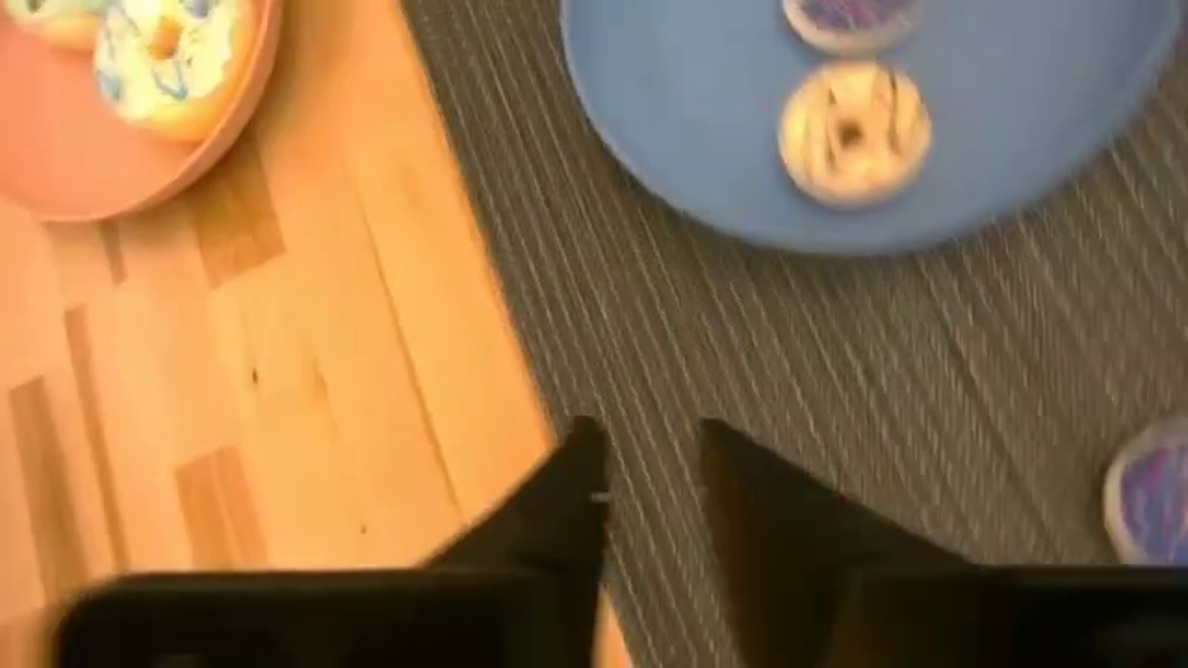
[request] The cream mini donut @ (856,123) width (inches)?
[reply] ~1.9 inches
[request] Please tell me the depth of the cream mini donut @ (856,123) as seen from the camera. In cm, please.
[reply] ~20.1 centimeters
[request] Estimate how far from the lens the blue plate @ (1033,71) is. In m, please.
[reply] ~0.203 meters
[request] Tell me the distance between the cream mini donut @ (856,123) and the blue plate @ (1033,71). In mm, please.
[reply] ~64 millimeters
